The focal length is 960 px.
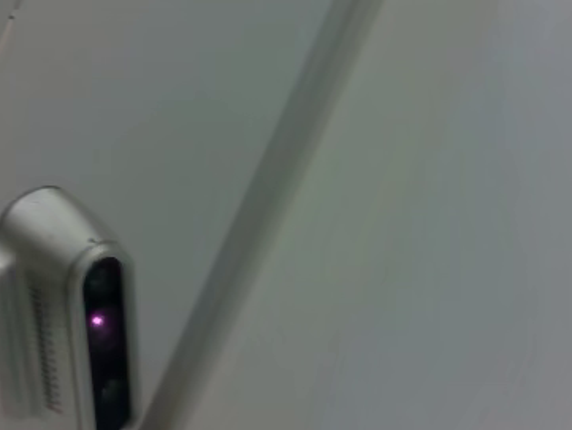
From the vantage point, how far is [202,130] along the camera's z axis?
0.906 meters

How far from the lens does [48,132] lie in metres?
1.003

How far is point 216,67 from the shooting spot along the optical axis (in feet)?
2.947

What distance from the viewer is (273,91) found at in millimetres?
879

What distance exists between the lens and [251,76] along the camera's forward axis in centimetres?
88.7

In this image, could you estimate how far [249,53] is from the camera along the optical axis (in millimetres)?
887

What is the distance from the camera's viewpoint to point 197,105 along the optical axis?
90.7cm

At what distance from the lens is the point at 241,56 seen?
0.889 meters

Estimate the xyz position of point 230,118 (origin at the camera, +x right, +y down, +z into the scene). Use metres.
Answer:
(-0.052, -0.090, 0.894)

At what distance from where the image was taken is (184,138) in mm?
915
